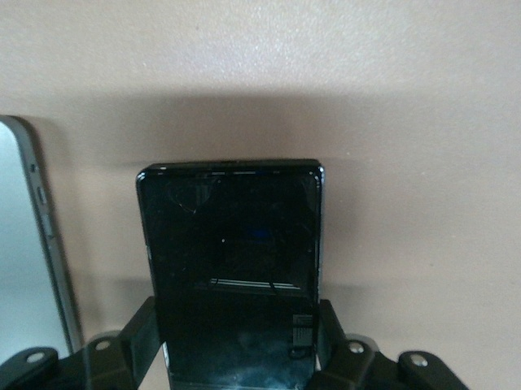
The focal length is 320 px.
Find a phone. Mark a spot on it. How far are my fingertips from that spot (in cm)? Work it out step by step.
Where the fingertips would meet: pixel (241, 310), depth ~ 16.4 cm
Phone: pixel (232, 227), depth ~ 12.6 cm
Ahead = object depth - fingertip depth = 12.6 - 16.4 = -3.8 cm
Right of the fingertips ~ -0.1 cm
Down from the fingertips ~ -4.7 cm
Distance = sqrt(ahead**2 + right**2 + down**2) = sqrt((-3.8)**2 + (-0.1)**2 + (-4.7)**2) = 6.0 cm
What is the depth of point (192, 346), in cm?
14.3
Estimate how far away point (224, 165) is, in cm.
12.1
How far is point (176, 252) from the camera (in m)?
0.130
